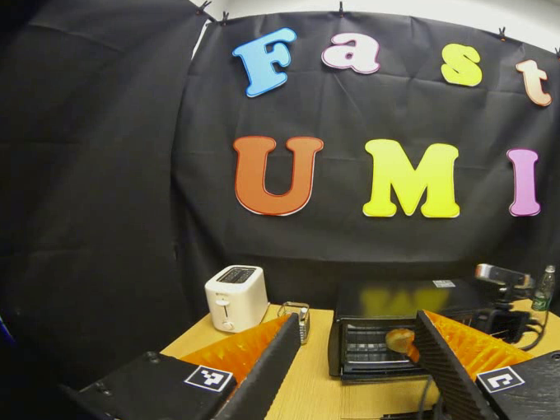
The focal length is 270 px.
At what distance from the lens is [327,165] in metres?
0.809

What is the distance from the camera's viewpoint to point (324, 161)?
2.662 ft

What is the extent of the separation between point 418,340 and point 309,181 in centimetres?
73.3

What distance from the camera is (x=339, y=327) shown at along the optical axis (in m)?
0.394

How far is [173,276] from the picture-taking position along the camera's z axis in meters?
0.868

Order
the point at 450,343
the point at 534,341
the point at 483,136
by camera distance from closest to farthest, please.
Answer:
the point at 450,343, the point at 534,341, the point at 483,136

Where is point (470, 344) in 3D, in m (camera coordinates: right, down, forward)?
(0.077, 0.071, 0.079)

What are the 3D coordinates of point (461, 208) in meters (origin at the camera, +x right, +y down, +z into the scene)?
(0.576, -0.001, 0.697)

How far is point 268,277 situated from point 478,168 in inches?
32.64

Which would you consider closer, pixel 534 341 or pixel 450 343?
pixel 450 343

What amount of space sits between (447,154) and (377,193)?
11.23 inches

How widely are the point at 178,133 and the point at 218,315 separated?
72.8cm

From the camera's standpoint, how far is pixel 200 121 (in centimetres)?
90.5

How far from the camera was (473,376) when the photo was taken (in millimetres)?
57

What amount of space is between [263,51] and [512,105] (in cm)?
100.3

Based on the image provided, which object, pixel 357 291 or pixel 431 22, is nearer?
pixel 357 291

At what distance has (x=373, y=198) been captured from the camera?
0.774 m

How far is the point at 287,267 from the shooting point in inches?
32.74

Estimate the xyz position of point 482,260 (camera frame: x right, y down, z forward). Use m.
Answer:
(0.655, 0.206, 0.669)

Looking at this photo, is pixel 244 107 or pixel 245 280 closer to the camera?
pixel 245 280

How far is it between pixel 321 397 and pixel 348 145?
786mm

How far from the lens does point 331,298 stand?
2.620 feet

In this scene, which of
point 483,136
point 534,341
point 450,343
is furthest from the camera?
point 483,136
